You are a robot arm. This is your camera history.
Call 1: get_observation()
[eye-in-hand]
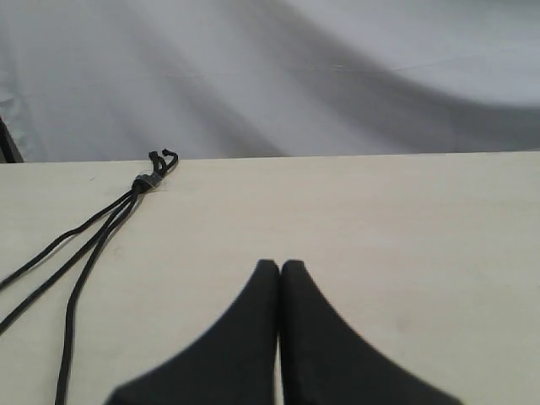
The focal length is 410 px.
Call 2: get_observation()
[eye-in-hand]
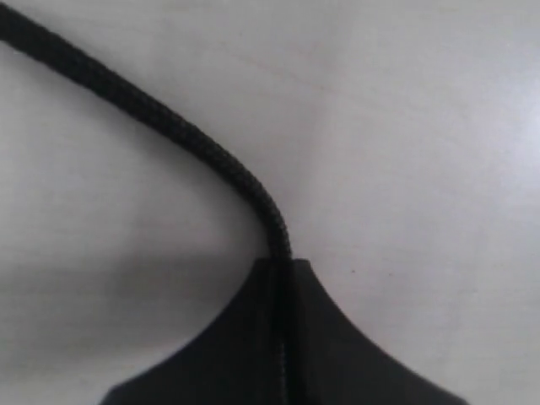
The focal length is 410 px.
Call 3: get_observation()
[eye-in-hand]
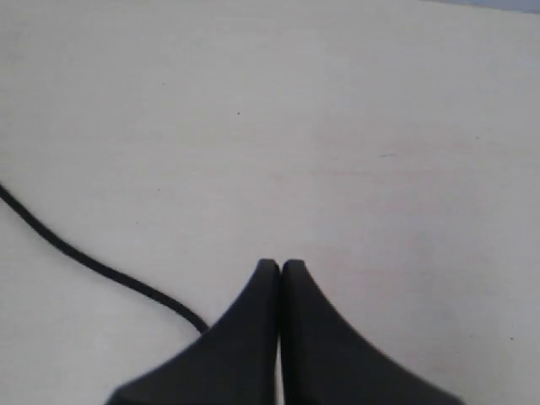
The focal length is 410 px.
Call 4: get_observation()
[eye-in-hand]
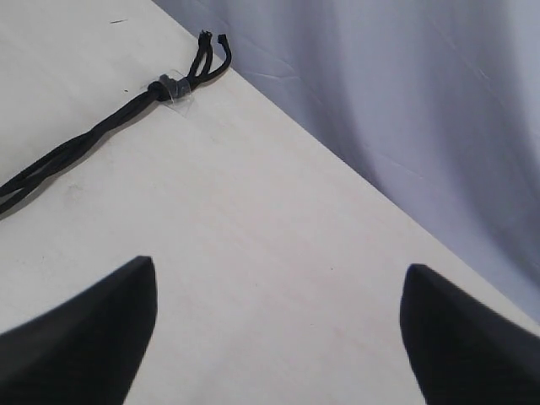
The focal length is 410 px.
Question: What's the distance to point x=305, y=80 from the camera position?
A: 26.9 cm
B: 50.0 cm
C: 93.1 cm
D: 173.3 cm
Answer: C

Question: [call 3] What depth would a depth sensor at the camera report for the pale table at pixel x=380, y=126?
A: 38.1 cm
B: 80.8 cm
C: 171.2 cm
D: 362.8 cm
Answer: A

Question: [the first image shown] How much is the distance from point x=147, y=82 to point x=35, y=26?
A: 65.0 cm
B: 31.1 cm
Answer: B

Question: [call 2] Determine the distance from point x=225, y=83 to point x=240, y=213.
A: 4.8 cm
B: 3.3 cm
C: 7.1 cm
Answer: B

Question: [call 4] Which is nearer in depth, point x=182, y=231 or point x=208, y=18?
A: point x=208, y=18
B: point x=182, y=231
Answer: B

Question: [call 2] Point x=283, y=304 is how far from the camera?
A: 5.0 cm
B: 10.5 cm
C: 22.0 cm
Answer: B

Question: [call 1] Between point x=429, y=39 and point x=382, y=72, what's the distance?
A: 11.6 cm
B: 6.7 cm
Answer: A

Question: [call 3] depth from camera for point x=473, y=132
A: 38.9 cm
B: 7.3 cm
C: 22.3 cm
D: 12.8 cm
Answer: A

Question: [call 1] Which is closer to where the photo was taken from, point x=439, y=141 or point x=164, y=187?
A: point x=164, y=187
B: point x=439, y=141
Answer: A

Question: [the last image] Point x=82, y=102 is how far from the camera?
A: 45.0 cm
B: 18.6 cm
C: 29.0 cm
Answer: A

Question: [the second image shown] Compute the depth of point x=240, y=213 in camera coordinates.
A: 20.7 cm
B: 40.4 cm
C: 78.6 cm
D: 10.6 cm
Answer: D

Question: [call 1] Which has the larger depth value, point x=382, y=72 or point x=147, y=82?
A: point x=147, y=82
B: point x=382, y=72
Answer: A

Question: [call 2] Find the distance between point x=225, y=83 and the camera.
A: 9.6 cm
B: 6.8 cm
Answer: A

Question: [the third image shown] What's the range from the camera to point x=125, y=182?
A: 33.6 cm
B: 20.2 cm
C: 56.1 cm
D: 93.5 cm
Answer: A

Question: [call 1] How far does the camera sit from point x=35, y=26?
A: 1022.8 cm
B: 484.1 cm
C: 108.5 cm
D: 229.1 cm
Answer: C

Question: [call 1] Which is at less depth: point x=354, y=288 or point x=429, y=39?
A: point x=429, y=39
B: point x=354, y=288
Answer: B

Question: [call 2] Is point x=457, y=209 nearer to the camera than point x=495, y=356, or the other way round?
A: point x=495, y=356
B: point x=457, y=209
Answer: B

